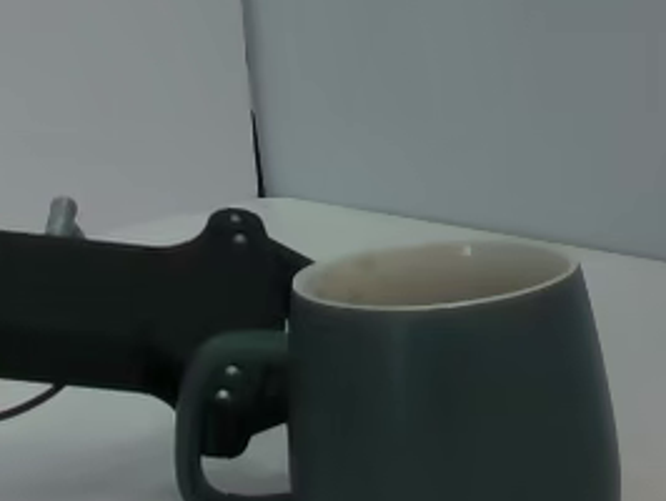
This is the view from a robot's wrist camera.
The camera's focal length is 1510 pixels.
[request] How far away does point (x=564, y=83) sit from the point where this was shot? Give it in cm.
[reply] The camera is 79.0 cm from point (x=564, y=83).
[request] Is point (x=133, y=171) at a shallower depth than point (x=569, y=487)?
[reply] no
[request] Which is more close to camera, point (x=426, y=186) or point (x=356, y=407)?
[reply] That would be point (x=356, y=407).
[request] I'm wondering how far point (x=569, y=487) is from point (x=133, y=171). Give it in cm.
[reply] Around 60.3 cm.
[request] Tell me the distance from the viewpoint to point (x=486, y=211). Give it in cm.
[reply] 86.2 cm, roughly.
